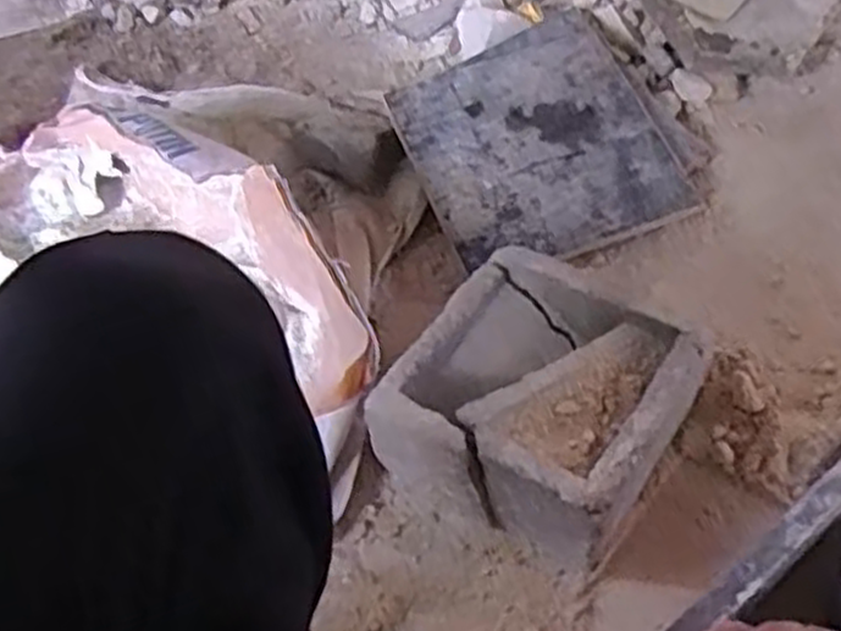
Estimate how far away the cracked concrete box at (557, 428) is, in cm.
73.2
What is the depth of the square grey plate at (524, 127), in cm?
95.1
